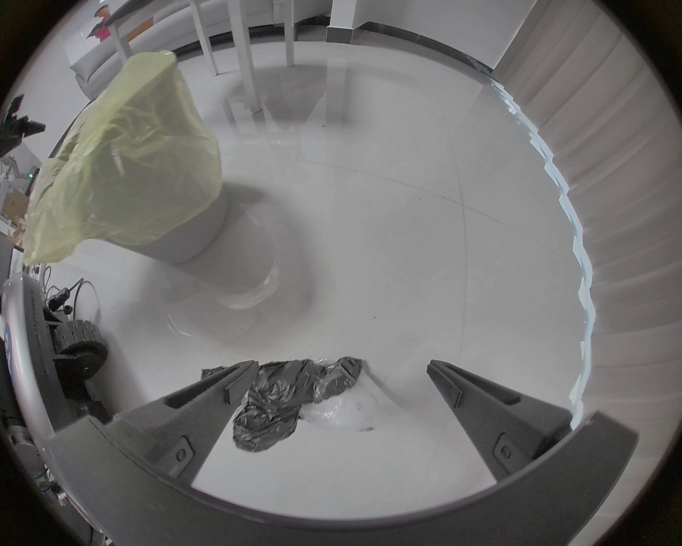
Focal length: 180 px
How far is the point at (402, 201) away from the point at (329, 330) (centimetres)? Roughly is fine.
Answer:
roughly 25 cm
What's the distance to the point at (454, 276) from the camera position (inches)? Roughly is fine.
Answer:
roughly 11 in
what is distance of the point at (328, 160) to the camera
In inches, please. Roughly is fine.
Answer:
roughly 13 in
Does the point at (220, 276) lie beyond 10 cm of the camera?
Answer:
yes
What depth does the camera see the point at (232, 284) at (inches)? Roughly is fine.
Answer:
roughly 10 in
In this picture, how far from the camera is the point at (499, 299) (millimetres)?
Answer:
roughly 291 mm
